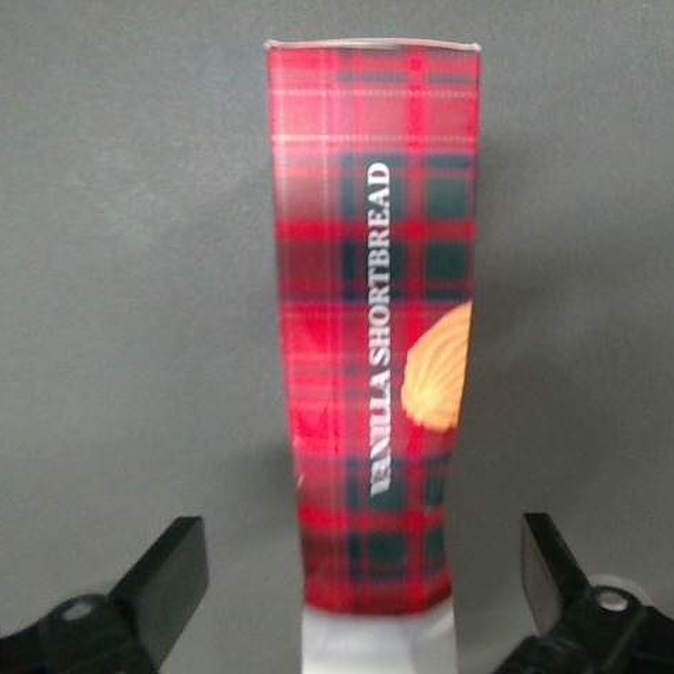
Q: what move, relative to the hand itself, reaches the box at (375, 337)
[millimeters]
A: right by 7 millimeters / up by 61 millimeters / back by 40 millimeters
